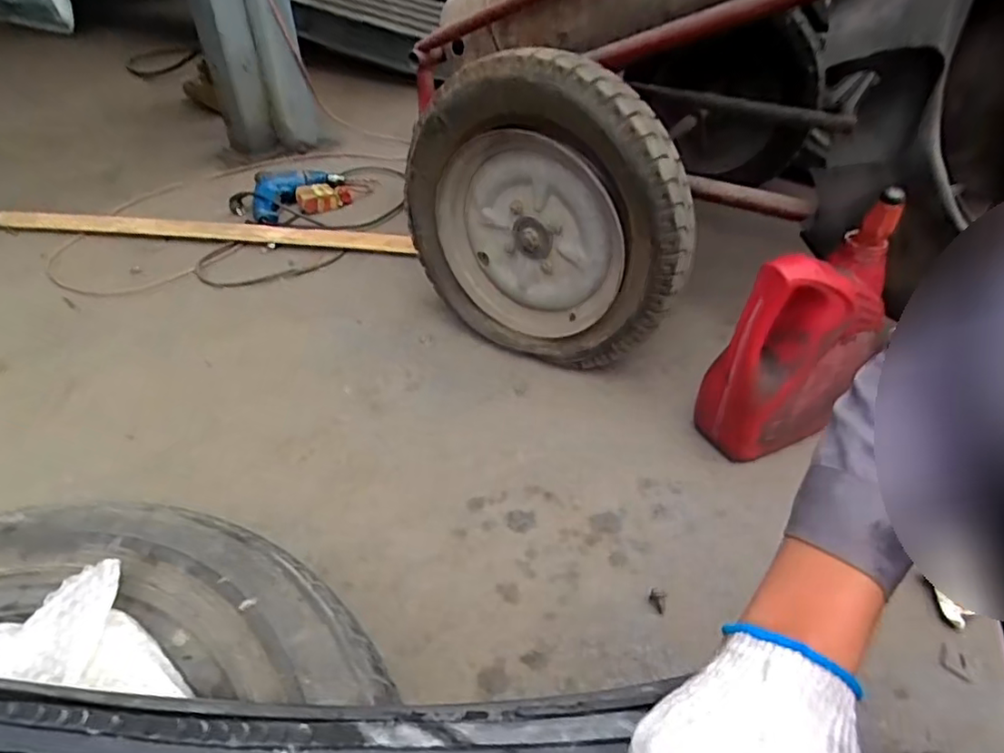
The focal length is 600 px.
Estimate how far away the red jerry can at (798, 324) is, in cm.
78.1
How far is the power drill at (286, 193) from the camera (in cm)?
146.3
